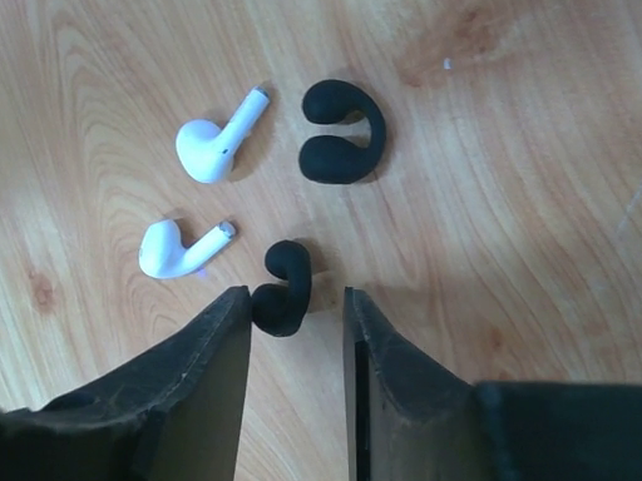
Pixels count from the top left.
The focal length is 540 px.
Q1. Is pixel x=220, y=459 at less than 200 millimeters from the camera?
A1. Yes.

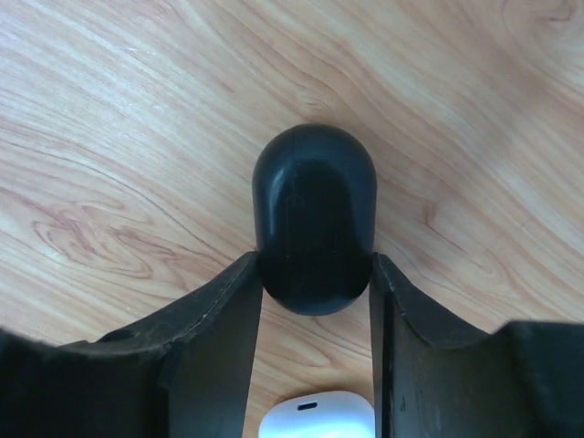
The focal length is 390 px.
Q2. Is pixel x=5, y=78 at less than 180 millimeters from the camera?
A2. Yes.

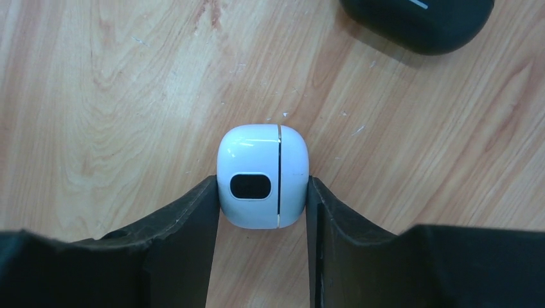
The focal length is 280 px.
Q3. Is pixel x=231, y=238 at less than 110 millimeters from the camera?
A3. No.

